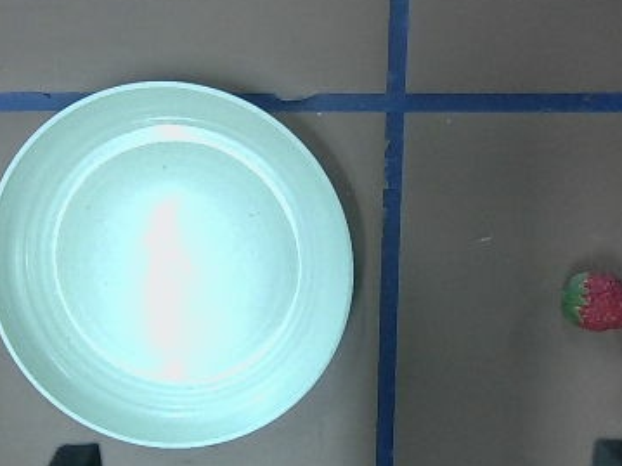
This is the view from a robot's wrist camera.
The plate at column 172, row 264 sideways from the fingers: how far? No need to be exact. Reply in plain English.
The left/right gap between the gripper fingers and the plate at column 172, row 264 measures 0.08 meters left.
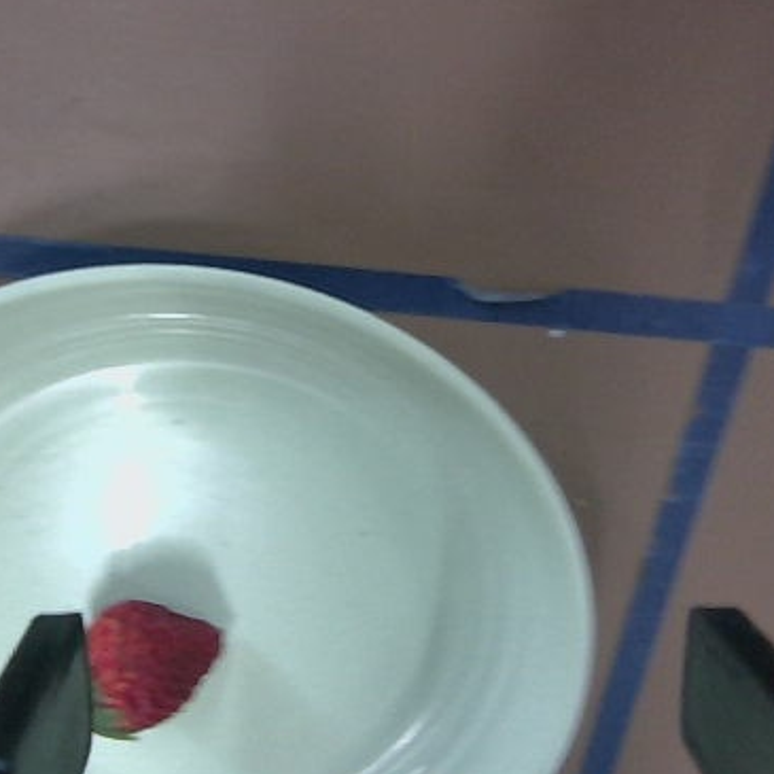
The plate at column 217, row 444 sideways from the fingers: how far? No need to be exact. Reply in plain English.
The left/right gap between the gripper fingers and the plate at column 217, row 444 measures 0.04 meters left.
